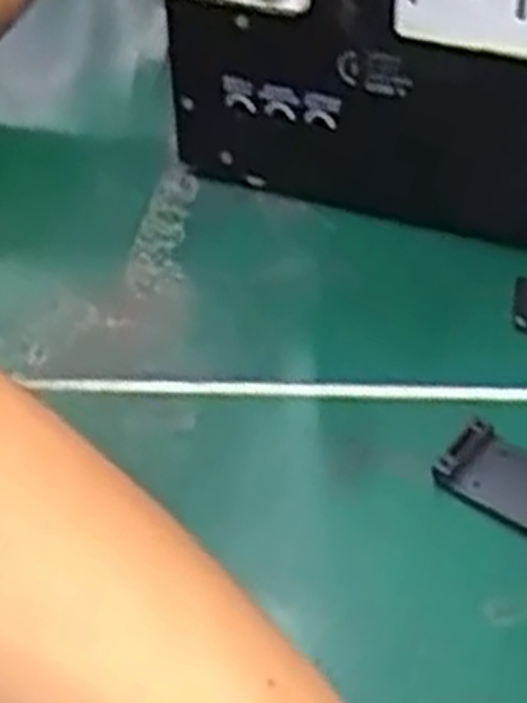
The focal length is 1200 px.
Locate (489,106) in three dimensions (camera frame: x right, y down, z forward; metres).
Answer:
(0.081, -0.088, 0.429)

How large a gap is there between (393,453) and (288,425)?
0.037m

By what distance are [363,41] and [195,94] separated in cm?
7.4

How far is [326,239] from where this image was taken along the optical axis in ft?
1.523

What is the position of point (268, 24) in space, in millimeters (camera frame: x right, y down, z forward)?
(2, -117, 439)

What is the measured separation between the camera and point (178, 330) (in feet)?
1.404

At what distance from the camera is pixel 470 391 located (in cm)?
40.5

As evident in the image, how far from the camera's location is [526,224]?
1.485 ft

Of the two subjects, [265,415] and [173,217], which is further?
[173,217]

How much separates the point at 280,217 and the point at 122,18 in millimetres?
190

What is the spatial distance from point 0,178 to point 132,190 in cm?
5.3

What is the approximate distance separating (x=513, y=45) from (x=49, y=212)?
19.2 centimetres

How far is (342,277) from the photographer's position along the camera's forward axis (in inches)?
17.65

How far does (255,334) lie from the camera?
16.62 inches

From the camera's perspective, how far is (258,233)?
46.7 cm

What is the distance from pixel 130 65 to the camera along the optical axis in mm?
617

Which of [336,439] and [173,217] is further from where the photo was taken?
[173,217]

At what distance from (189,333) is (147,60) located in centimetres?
22.7

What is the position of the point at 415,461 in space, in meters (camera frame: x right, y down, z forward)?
(0.049, 0.035, 0.383)

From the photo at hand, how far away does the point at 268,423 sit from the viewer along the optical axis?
40.0 cm
